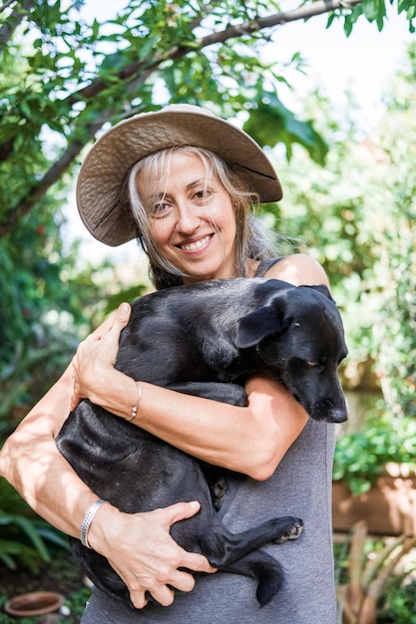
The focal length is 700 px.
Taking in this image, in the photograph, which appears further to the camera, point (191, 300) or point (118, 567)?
point (191, 300)

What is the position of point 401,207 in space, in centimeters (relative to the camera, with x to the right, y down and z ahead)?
(169, -91, 609)

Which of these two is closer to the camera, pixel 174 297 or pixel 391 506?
pixel 174 297

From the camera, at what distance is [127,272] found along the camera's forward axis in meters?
12.2

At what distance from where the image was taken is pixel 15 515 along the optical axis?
542cm

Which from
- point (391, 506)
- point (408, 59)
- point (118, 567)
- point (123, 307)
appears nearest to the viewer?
point (118, 567)

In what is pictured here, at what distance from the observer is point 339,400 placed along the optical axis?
1794 millimetres

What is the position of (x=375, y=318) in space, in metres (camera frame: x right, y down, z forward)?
(1.55, 0.06, 6.43)

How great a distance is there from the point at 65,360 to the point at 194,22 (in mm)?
4972

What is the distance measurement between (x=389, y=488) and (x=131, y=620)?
403 cm

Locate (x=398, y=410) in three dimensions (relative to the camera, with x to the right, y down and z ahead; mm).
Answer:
(1733, 894, 6332)

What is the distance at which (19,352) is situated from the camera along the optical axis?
22.0 feet

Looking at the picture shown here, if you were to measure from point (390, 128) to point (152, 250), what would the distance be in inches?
185

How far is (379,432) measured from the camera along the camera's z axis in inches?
238

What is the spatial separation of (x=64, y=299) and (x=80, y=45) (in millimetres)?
7174

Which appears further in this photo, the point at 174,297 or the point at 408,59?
the point at 408,59

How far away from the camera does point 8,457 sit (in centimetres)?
203

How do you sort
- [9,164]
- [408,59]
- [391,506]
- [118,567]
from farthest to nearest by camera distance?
[408,59] → [391,506] → [9,164] → [118,567]

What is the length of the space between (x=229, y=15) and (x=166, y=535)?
6.84 ft

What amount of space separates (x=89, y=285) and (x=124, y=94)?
26.4ft

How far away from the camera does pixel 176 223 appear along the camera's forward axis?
2035 mm

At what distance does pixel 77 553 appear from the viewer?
6.36 feet

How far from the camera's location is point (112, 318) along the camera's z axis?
2115 millimetres
